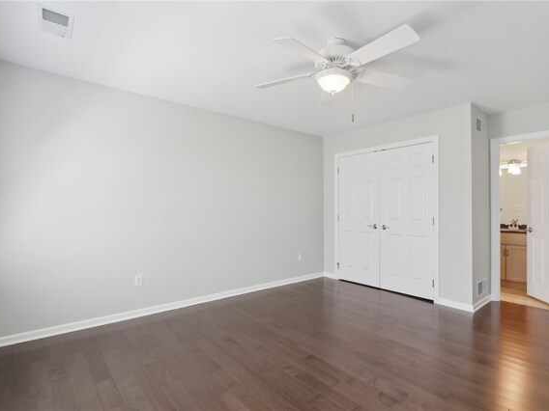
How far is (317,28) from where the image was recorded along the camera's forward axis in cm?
208

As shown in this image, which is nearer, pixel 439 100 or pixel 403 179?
pixel 439 100

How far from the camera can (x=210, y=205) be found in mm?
3919

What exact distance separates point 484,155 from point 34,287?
17.2 feet

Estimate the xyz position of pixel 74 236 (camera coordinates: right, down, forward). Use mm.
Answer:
(-1984, 313, 2991)

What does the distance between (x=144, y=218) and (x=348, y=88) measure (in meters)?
2.67

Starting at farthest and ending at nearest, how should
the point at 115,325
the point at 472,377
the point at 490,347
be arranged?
the point at 115,325 > the point at 490,347 > the point at 472,377

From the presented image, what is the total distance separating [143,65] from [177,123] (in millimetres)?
981

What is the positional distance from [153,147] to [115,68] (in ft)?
3.01

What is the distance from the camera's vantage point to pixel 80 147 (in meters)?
3.03

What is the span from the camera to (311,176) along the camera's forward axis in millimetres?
5148

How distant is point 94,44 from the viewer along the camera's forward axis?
239 cm

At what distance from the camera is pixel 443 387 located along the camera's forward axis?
1.98 m

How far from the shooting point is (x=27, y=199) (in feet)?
9.07

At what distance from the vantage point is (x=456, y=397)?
6.14 feet

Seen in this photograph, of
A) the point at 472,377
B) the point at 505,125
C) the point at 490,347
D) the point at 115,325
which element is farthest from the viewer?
the point at 505,125

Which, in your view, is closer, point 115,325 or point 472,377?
point 472,377

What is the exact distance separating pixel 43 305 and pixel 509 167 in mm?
7393

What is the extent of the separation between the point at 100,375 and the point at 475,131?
14.9 ft

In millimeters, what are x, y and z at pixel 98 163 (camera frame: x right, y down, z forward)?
(-1838, -439, 3130)

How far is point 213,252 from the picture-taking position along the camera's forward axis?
394 cm

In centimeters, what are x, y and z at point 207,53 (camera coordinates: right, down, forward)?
(-55, -126, 246)

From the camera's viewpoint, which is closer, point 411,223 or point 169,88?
point 169,88
